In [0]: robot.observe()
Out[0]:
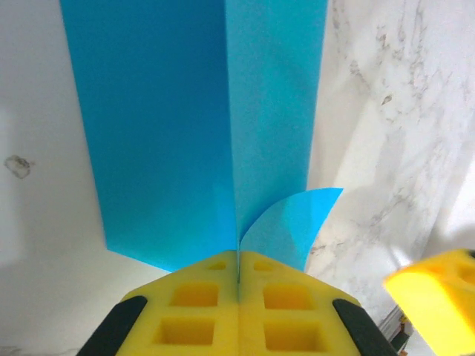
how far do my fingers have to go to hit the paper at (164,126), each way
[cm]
2.2 to the left, 4.4 up and 1.2 forward
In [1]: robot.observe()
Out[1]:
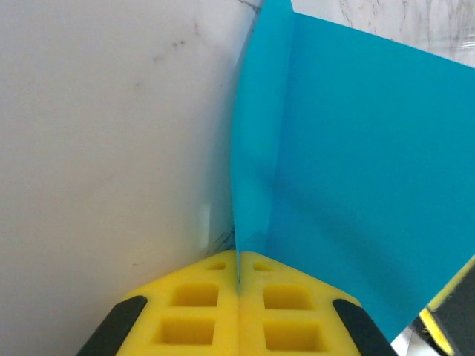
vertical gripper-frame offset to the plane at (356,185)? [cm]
2.3 up
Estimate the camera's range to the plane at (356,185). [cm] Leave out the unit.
9.5
